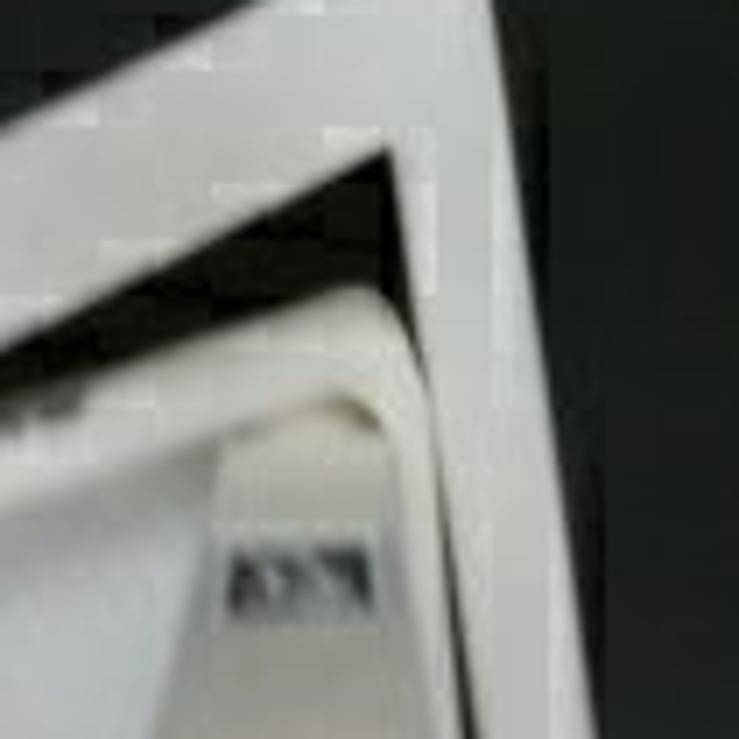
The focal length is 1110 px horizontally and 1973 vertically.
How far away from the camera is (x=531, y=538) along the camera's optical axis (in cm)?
20.9

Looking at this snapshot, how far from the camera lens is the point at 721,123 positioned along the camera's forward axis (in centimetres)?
23.0

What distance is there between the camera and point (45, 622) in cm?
23.0

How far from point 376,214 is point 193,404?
4.1 cm

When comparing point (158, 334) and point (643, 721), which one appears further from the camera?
point (643, 721)

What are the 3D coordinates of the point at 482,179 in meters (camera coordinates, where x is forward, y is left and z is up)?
(0.202, -0.021, 0.020)

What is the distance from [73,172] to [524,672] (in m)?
0.10

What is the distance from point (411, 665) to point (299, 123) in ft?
0.26

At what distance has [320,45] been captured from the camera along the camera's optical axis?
198mm

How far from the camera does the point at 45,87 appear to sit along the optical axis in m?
0.22

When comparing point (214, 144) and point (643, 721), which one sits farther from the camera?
point (643, 721)

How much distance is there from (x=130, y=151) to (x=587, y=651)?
114mm

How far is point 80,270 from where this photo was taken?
200mm

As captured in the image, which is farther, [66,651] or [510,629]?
[66,651]

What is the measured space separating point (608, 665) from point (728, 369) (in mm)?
44

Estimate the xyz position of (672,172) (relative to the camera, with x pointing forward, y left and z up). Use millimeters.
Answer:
(231, -63, 23)

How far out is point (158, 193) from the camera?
0.653 ft

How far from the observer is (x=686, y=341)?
0.771 ft

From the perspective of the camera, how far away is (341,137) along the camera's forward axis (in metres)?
0.20

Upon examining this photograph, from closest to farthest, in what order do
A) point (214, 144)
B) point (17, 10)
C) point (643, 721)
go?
point (214, 144), point (17, 10), point (643, 721)

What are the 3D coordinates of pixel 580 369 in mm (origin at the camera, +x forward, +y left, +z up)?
(234, -45, 0)

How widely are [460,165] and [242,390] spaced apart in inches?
1.92

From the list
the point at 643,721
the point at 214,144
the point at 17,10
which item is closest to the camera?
the point at 214,144
